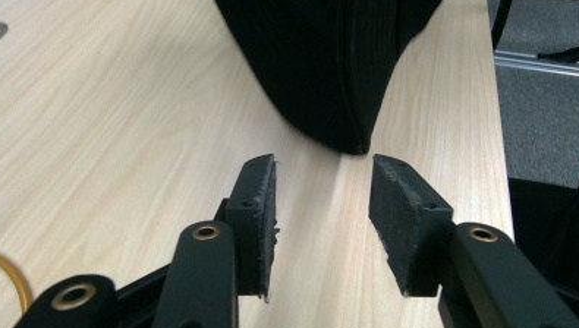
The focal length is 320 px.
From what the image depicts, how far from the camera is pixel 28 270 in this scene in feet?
0.650

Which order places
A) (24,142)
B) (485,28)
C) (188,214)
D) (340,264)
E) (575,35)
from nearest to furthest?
(340,264)
(188,214)
(24,142)
(485,28)
(575,35)

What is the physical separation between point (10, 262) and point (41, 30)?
0.870 feet

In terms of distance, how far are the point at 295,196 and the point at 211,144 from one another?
78 millimetres

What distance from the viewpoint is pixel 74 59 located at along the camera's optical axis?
0.311 metres

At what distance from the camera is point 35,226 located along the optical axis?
0.214 metres

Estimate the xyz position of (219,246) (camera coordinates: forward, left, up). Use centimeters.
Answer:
(6.6, 1.4, -1.7)

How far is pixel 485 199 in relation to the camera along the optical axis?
20.5 centimetres

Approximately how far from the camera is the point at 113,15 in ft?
1.147

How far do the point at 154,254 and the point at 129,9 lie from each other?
0.292 metres

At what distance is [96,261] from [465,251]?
0.688 ft

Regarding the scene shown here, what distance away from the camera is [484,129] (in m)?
0.236

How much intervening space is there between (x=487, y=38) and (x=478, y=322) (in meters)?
0.313

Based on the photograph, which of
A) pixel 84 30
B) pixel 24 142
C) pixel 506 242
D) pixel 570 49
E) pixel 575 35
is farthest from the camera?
pixel 575 35

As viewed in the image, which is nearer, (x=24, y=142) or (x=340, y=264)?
(x=340, y=264)

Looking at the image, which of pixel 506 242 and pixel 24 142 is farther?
pixel 24 142

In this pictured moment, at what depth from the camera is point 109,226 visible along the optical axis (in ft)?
0.692

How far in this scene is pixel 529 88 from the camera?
117.3 centimetres

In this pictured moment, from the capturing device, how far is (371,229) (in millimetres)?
199

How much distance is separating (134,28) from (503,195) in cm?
36.8

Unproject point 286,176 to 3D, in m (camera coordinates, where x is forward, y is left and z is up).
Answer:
(0.224, 0.002, -0.009)

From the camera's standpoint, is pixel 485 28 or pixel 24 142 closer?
pixel 24 142

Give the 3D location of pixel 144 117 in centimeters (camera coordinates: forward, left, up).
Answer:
(26.2, 11.9, 3.8)
